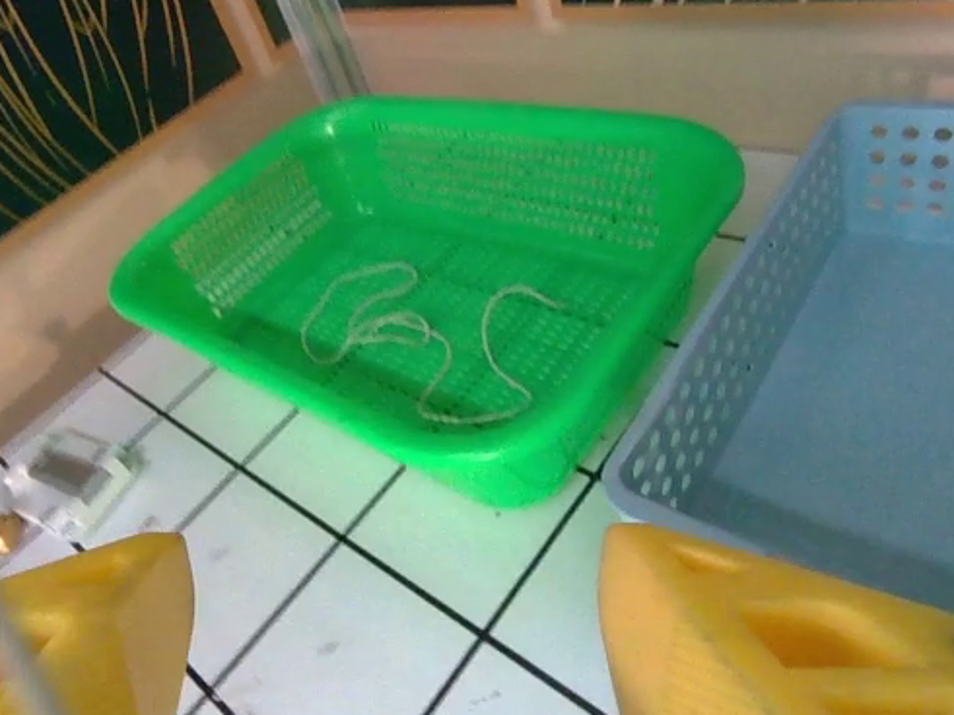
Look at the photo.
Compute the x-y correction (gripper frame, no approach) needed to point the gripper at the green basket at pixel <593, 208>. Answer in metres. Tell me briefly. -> Move 0.139 metres to the right and 0.106 metres down.
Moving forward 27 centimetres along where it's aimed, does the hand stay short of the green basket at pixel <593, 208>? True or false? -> True.
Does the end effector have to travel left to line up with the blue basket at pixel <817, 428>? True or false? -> False.
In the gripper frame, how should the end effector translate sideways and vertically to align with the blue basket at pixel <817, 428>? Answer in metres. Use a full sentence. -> It's 0.213 metres to the right and 0.156 metres down in the gripper's frame.
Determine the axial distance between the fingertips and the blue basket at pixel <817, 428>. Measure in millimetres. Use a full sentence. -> Only counting the approach direction, the blue basket at pixel <817, 428> is forward of the fingertip plane by 235 millimetres.
